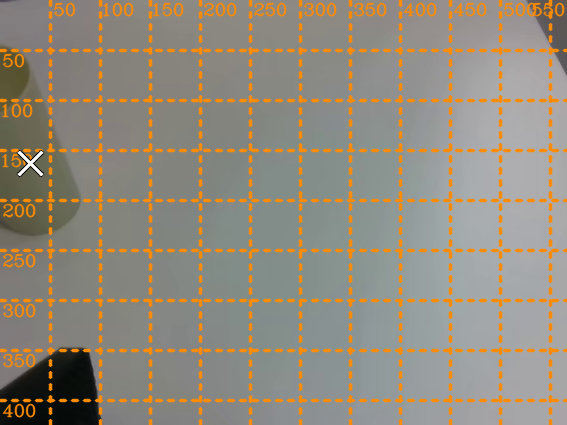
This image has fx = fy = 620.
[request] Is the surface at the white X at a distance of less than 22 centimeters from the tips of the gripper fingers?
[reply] no
